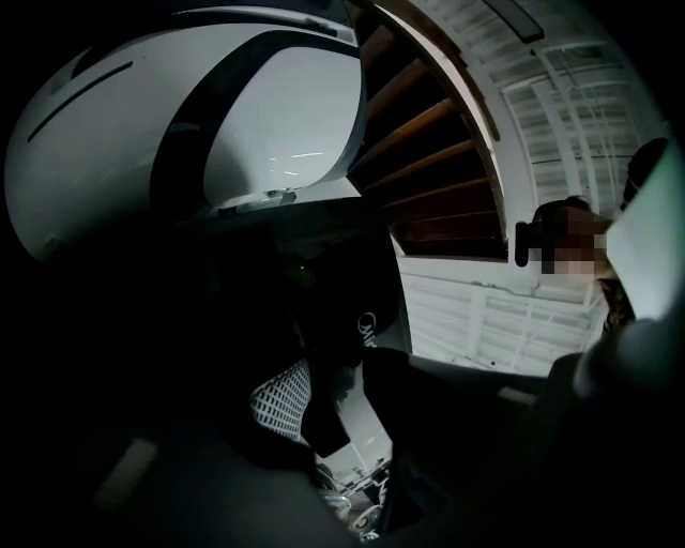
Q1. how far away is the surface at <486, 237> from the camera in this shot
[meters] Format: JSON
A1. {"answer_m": 1.118}

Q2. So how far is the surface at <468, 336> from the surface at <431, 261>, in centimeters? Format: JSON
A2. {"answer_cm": 120.0}

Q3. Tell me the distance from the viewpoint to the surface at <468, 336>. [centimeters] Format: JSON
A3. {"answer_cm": 175.0}

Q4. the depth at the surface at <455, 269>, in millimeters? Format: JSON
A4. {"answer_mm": 1487}

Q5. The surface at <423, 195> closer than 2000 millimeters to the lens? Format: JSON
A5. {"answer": true}

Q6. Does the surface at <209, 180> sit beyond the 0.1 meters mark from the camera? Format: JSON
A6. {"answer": true}

